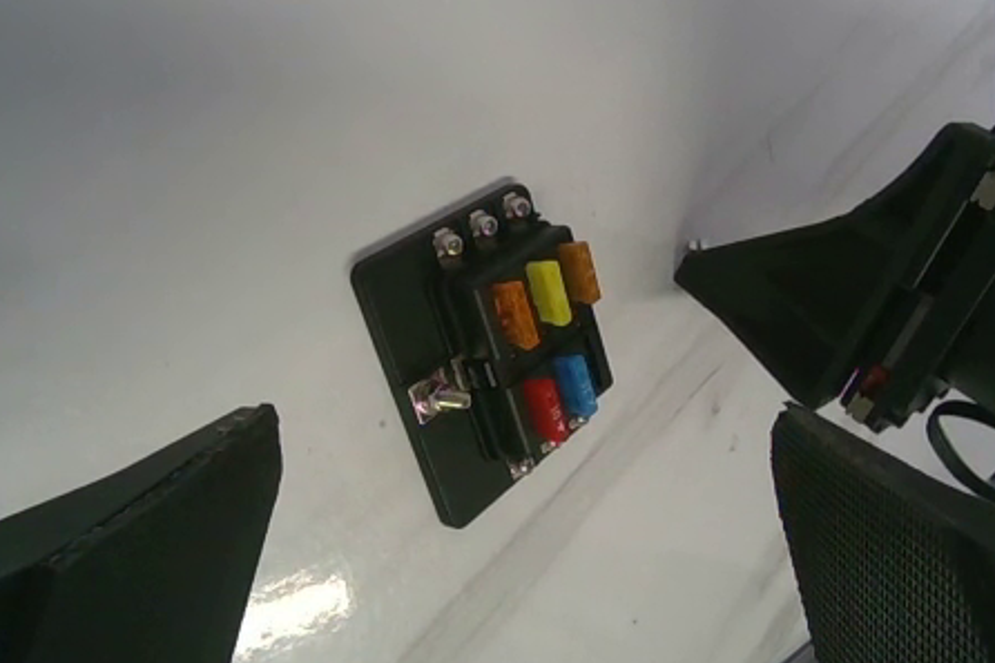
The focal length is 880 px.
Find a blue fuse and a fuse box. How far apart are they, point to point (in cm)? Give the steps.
Blue fuse: pixel (572, 369), depth ≈ 25.2 cm
Fuse box: pixel (476, 302), depth ≈ 23.7 cm
Difference in the image plane ≈ 3.3 cm
Depth difference = 25.2 − 23.7 = 1.5 cm
Straight-line distance = √(difference in the image plane² + depth difference²) = √(3.3² + 1.5²) = 3.6 cm
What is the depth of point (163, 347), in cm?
19.5
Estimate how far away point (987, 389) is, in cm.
26.4
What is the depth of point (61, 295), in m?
0.179
